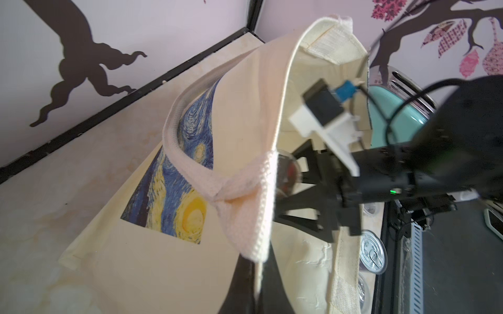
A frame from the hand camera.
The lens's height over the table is 15 inches.
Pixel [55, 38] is 5 inches above the table.
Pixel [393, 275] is 0 inches above the table.
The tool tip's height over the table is 11 inches.
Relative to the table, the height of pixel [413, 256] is 0 inches.
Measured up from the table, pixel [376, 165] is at 11 inches.
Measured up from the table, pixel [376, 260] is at 3 inches.
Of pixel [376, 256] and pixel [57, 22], pixel [376, 256] is lower.
